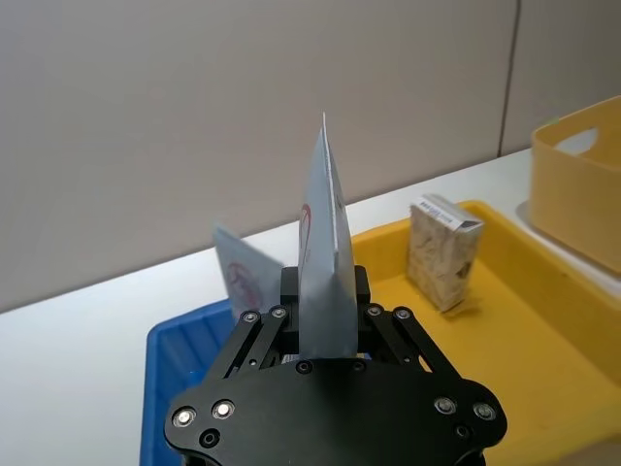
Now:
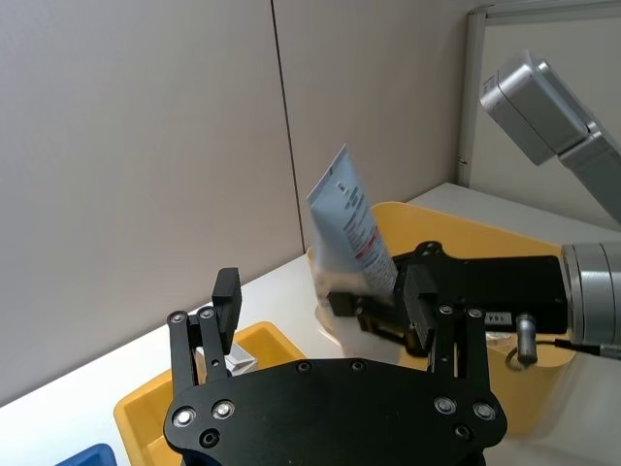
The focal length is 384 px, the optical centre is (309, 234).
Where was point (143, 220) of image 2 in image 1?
[355, 92]
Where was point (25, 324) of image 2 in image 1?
[252, 176]
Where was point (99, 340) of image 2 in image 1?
[302, 205]
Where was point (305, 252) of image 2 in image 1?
[498, 157]
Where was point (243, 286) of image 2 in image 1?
[431, 180]
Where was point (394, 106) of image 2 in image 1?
out of view
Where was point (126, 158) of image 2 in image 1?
[352, 22]
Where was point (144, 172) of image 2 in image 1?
[365, 39]
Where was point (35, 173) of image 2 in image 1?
[278, 29]
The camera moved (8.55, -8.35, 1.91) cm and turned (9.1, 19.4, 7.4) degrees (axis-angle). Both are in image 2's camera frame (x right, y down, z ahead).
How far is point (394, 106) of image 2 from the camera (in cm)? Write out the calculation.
Same point in image 1: out of view, so can't triangulate
Estimated depth ≈ 75.8 cm
